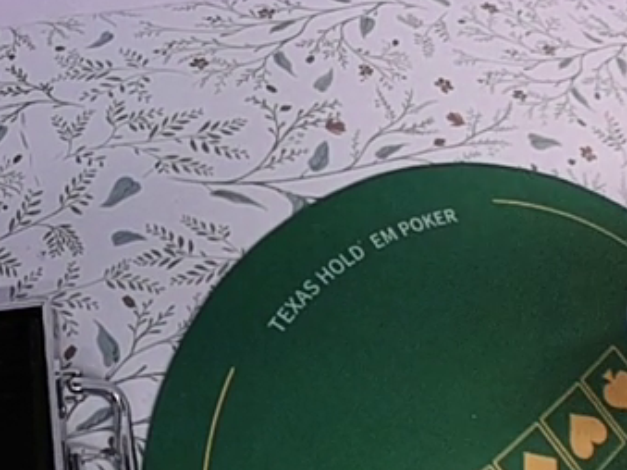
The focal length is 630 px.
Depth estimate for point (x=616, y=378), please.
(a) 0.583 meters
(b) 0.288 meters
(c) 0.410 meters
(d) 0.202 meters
(c) 0.410 meters
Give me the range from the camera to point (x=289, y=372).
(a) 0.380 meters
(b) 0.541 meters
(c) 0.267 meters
(a) 0.380 meters
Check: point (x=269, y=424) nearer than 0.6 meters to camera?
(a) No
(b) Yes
(b) Yes
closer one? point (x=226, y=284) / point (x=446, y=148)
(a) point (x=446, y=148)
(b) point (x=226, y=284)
(b) point (x=226, y=284)
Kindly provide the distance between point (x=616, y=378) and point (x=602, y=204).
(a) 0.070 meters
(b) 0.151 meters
(b) 0.151 meters
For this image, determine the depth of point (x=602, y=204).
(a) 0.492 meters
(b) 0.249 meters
(a) 0.492 meters
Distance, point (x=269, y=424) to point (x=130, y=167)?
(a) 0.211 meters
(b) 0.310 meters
(a) 0.211 meters
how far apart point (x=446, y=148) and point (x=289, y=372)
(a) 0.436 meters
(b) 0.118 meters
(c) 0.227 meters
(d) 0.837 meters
(c) 0.227 meters
